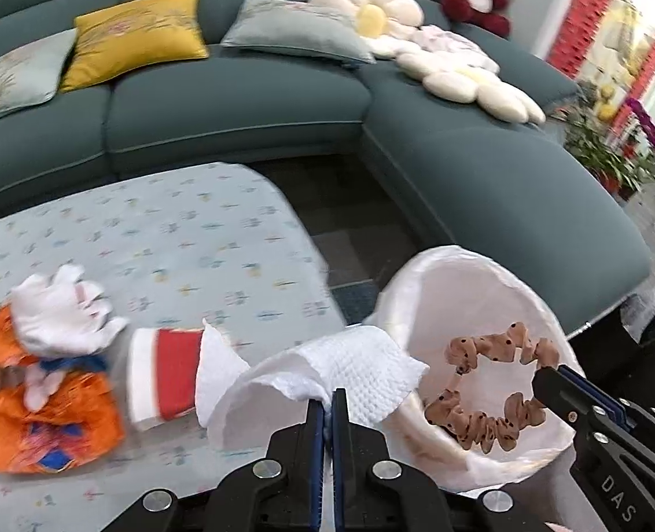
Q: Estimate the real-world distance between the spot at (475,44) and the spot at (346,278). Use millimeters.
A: about 1273 mm
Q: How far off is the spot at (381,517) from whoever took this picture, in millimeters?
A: about 63 mm
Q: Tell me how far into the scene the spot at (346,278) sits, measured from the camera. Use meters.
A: about 0.99 m
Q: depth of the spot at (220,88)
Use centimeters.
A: about 79 cm
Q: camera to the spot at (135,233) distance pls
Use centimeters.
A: about 38 cm
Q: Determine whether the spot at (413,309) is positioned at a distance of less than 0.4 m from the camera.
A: yes
